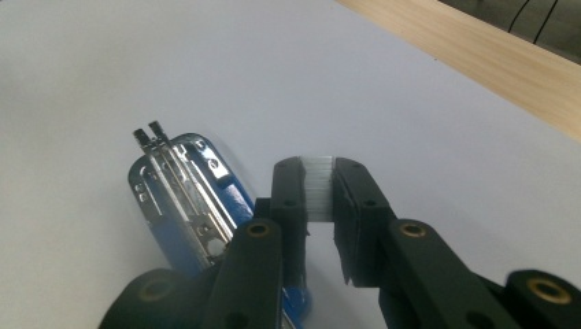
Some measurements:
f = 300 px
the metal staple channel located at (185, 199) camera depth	155 mm
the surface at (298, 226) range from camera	75 mm
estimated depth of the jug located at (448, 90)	can't see any jug
